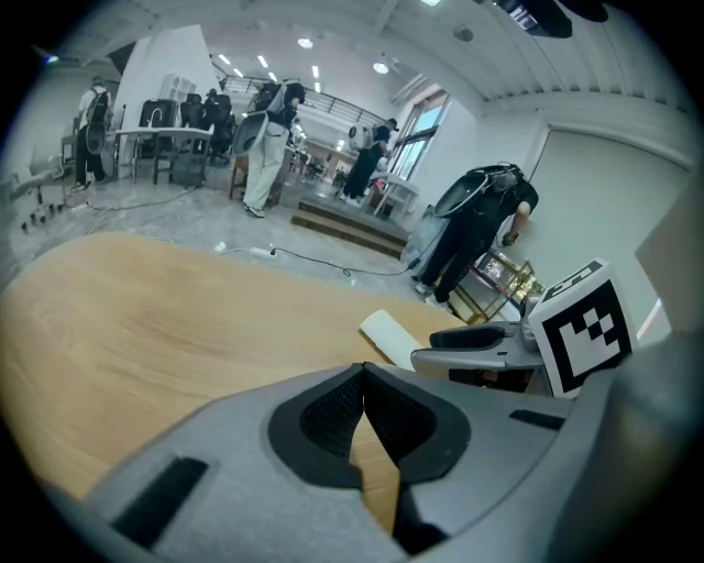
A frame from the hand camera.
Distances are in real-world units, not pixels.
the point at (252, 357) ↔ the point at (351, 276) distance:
3.9 ft
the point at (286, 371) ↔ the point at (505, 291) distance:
5.7 ft
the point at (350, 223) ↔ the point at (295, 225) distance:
2.4 ft
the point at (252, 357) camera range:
0.4 ft
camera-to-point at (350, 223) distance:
6.9 ft
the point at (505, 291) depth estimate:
4.0 ft
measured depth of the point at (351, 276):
4.3 ft
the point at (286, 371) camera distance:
0.5 ft
